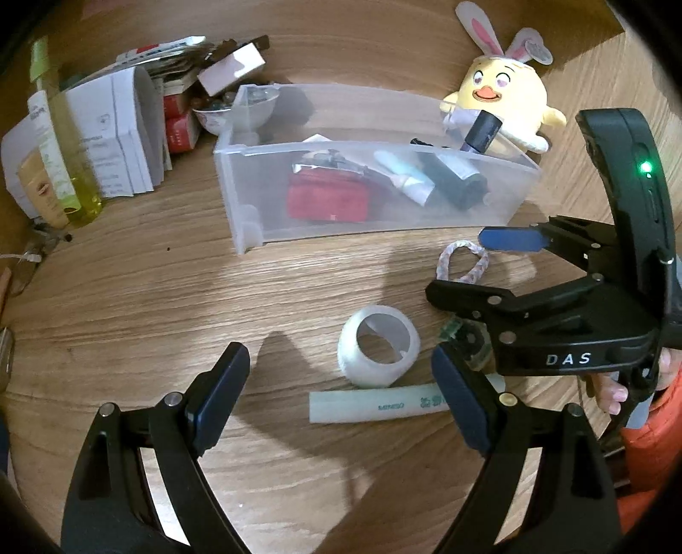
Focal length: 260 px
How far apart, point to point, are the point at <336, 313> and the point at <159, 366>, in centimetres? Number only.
11.1
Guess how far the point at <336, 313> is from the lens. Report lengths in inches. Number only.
6.0
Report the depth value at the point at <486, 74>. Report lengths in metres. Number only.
0.252
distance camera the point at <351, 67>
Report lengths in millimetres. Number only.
294
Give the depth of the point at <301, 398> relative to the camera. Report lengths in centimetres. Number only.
12.0
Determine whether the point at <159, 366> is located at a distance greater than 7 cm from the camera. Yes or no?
Yes
